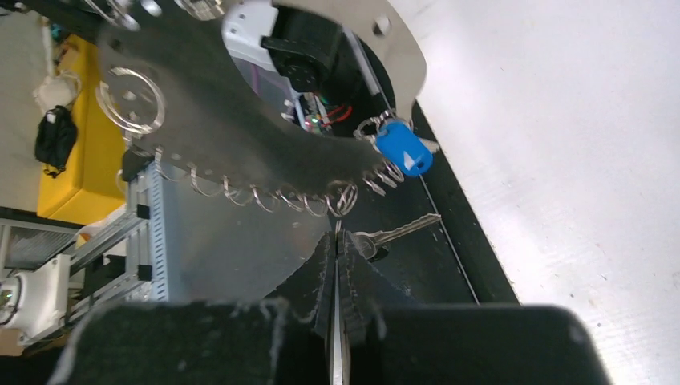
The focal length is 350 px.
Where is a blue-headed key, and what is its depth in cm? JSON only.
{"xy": [402, 147], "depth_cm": 21.8}
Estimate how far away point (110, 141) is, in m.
2.13
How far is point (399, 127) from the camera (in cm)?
21.5
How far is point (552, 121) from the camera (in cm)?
33.8
